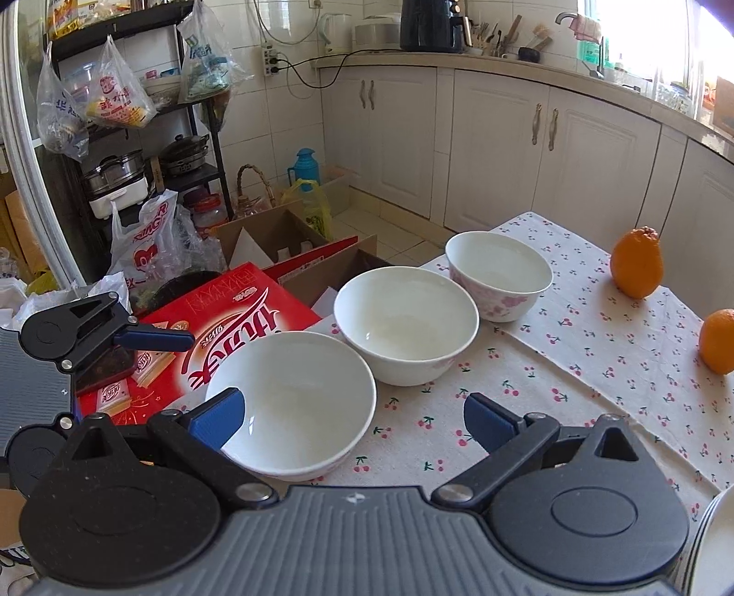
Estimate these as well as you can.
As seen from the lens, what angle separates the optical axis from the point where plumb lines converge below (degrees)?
49
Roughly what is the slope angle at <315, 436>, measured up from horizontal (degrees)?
22
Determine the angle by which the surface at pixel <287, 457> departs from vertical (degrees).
84
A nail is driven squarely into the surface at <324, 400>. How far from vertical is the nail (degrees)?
48
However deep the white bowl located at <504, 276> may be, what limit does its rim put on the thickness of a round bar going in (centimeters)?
10
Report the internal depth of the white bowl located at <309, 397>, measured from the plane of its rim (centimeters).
4
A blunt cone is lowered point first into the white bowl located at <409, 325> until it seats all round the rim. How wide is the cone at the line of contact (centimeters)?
10
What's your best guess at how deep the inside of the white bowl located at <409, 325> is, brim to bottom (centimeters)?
5
